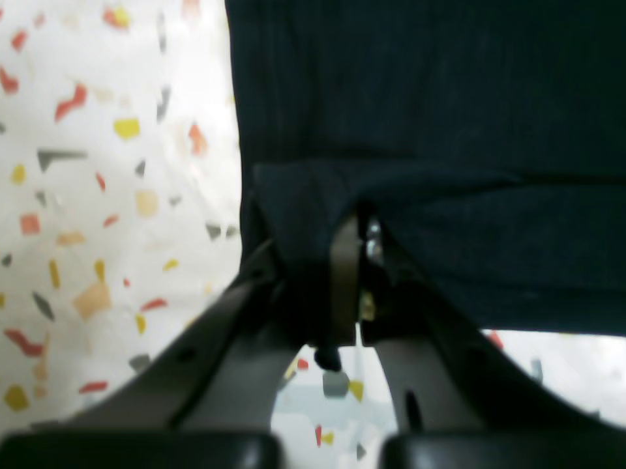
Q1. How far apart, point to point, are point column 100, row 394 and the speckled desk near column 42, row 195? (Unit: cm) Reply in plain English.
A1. From point column 100, row 394 to the speckled desk near column 42, row 195 it is 10.1 centimeters.

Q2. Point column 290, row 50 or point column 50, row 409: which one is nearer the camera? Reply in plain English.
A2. Depth-wise, of point column 290, row 50 and point column 50, row 409, the nearer is point column 290, row 50.

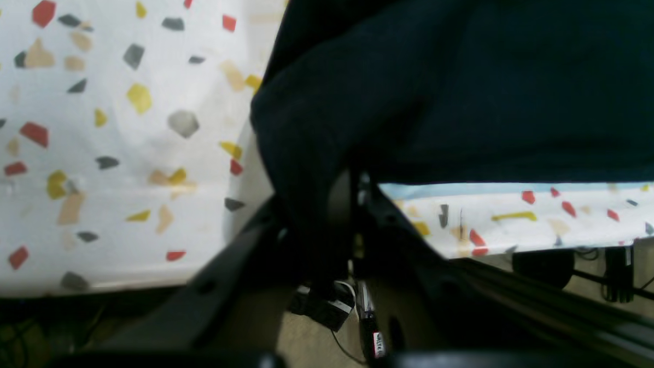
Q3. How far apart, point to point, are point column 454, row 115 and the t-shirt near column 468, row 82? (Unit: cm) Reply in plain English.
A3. From point column 454, row 115 to the t-shirt near column 468, row 82 it is 2.0 centimeters.

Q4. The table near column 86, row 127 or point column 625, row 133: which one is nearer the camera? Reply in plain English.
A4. Depth-wise, of the table near column 86, row 127 and point column 625, row 133, the nearer is the table near column 86, row 127.

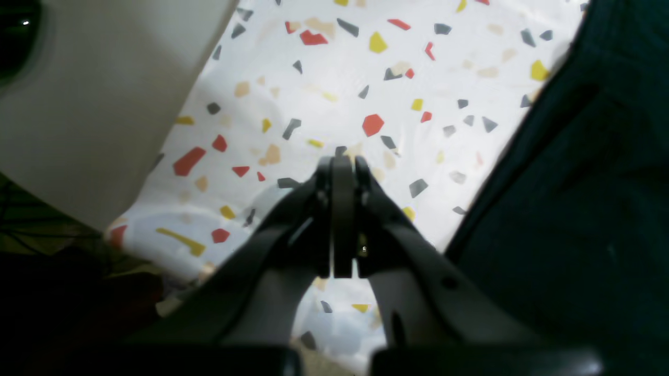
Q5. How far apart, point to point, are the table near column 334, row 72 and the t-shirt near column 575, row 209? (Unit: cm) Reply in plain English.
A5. From the table near column 334, row 72 to the t-shirt near column 575, row 209 it is 17.0 centimeters.

